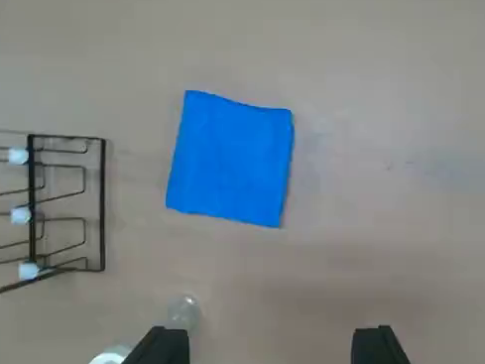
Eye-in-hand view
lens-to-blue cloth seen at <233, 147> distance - 58.5 cm.
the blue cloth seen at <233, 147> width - 17.8 cm.
